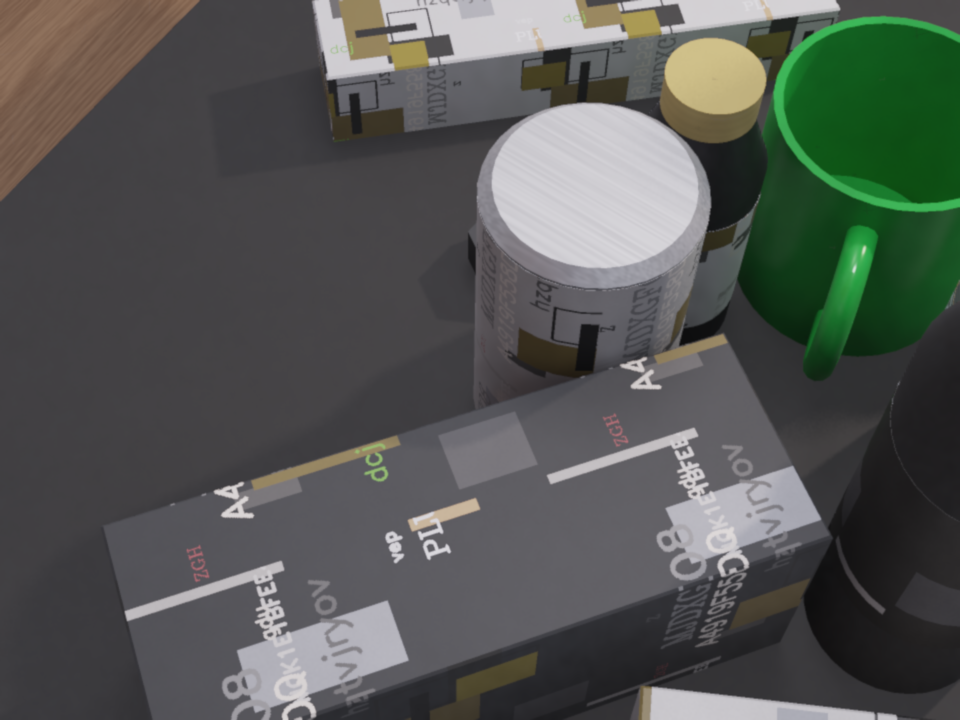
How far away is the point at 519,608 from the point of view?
0.397 m

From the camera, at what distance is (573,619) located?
0.396 metres

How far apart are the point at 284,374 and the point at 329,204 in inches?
3.00

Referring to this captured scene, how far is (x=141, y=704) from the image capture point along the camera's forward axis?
0.465m

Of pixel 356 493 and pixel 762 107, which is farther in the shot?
pixel 762 107

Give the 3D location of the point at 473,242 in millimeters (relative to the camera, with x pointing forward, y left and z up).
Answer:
(538, 2, 42)

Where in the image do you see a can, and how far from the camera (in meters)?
[582, 247], 0.408 meters

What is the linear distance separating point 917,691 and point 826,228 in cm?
14.9

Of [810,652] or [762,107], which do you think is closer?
[810,652]

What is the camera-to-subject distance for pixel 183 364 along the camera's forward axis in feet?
1.737

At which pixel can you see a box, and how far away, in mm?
[482, 559], 404 mm

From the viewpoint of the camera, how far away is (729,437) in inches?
16.73

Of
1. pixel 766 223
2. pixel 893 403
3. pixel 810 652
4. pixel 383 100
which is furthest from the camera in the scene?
pixel 383 100

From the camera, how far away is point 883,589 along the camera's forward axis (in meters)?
0.422

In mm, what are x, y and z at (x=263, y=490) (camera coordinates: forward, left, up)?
(414, 60, -36)

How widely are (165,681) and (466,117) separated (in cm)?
27.8

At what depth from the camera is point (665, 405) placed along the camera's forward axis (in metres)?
0.430

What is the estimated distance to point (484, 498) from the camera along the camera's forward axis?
0.414m

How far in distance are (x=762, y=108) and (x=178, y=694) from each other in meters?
0.339
